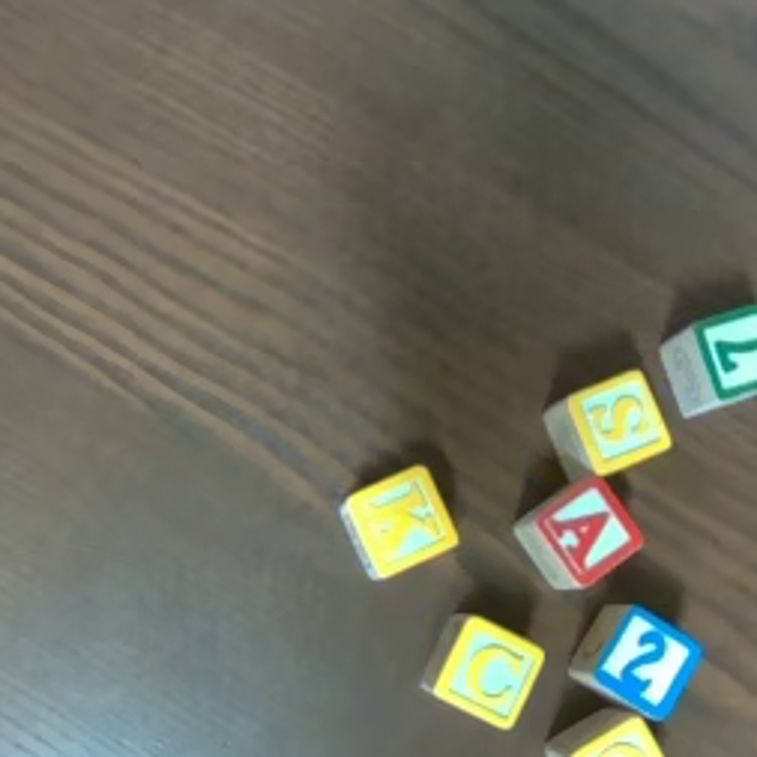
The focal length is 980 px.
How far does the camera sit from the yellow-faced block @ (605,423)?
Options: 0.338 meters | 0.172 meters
0.338 meters
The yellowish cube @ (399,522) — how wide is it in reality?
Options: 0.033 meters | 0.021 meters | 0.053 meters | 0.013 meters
0.033 meters
